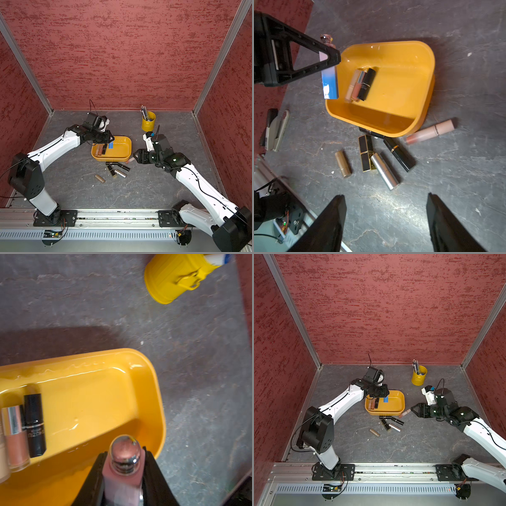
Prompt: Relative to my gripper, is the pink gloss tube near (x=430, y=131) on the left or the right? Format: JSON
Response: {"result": "right"}

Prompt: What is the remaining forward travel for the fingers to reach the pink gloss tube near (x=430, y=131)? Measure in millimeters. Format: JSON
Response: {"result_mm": 161}

